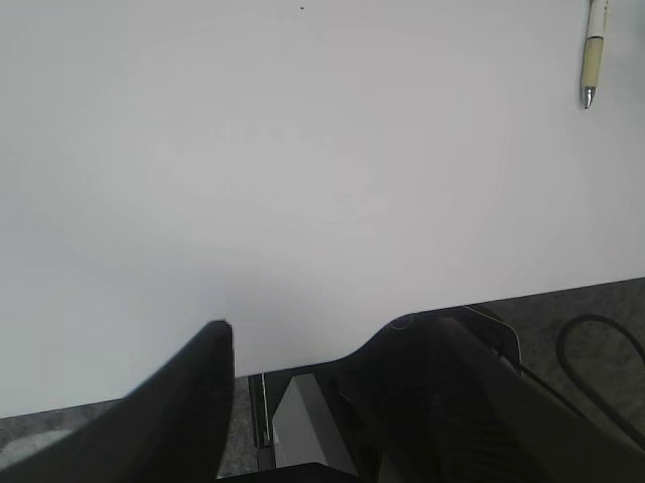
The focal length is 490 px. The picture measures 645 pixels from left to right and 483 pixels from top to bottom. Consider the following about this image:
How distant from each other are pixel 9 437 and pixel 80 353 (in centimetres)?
100.7

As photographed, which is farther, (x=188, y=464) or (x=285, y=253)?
(x=285, y=253)

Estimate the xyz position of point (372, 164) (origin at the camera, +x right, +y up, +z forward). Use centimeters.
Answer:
(3.6, 4.4, 35.7)

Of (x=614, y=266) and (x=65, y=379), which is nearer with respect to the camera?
(x=65, y=379)

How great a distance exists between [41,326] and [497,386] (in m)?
0.317

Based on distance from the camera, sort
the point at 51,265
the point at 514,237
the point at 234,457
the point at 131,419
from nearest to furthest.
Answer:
the point at 131,419, the point at 51,265, the point at 514,237, the point at 234,457

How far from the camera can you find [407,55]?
1.185ft

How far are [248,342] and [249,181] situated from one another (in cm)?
11.1

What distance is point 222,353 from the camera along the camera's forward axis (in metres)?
0.104

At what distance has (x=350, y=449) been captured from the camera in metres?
0.768

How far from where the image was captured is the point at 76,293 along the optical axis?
324mm

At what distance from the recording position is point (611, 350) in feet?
4.754

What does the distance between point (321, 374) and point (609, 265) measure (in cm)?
67.8

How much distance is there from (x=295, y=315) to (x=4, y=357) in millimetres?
186

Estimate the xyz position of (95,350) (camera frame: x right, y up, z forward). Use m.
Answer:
(-0.148, -0.082, 0.326)

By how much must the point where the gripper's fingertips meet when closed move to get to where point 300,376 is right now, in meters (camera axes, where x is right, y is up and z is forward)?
(-0.047, -0.272, 0.871)

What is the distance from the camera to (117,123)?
1.078ft

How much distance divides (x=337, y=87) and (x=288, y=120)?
0.139 ft

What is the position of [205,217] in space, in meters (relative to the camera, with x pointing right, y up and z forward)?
(-0.080, 0.005, 0.337)

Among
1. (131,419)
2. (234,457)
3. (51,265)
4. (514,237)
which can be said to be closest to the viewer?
(131,419)

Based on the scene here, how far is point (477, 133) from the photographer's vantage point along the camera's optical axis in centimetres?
37.0

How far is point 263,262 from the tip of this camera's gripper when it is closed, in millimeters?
228

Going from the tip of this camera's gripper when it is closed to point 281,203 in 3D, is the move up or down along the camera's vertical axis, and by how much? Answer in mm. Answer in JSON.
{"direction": "up", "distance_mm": 47}

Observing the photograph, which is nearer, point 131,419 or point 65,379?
point 131,419

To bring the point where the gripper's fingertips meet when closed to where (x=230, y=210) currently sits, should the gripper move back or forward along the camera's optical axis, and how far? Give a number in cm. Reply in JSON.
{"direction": "forward", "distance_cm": 22.0}

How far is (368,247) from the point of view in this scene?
1.170ft

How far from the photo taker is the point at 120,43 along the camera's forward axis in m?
0.329
